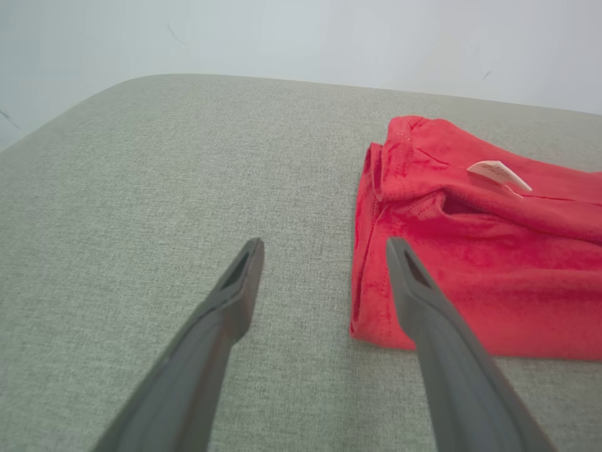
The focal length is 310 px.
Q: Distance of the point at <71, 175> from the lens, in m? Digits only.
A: 0.240
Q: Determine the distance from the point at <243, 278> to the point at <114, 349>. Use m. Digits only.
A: 0.106
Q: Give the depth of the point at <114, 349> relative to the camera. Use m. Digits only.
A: 0.148
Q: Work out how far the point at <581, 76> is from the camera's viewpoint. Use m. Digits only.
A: 0.527
